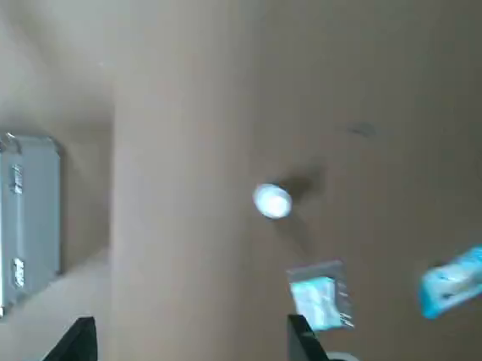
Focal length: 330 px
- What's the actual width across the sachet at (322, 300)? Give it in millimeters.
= 95
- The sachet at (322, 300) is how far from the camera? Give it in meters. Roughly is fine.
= 0.56
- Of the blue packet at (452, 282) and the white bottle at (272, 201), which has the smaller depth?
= white bottle
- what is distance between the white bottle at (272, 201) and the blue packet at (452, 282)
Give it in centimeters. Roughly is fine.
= 35
